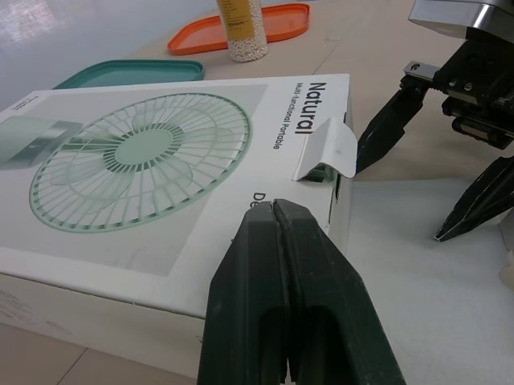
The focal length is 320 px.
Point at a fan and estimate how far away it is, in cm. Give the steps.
Pixel: (145, 160)
Endpoints: (31, 206), (249, 119)
Span in pixels = sqrt((249 - 31)**2 + (206 - 119)**2) = 235 px
Physical span ~ 10.3 cm
Depth = focal length * physical span / span in pixels = 320 * 10.3 / 235 = 14.0 cm
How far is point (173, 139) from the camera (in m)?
0.150
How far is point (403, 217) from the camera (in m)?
0.190
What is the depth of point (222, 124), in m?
0.152
